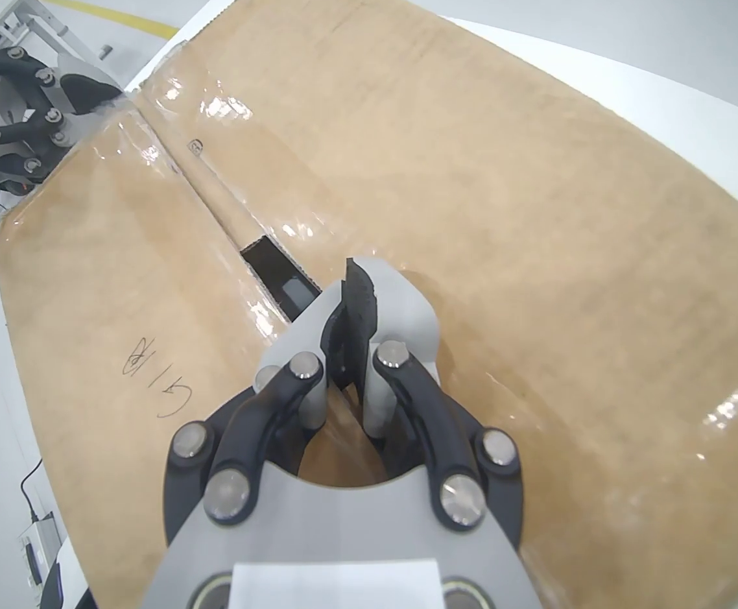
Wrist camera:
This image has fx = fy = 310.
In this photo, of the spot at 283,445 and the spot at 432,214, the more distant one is the spot at 432,214.
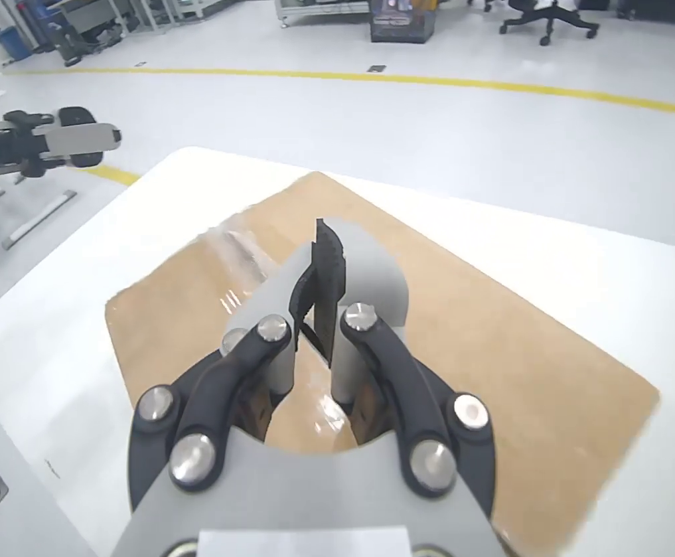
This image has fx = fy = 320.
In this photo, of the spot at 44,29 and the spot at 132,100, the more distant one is the spot at 44,29.
